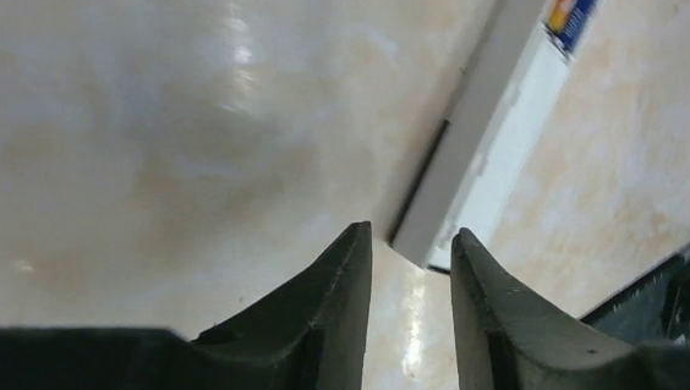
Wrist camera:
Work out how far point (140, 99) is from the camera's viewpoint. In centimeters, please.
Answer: 13.2cm.
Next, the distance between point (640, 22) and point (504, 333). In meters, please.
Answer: 0.235m.
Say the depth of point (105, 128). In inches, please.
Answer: 5.1in.
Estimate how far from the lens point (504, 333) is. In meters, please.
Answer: 0.076m.
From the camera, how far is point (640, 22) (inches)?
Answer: 9.6in.
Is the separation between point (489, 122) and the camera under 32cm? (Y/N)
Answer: Y.
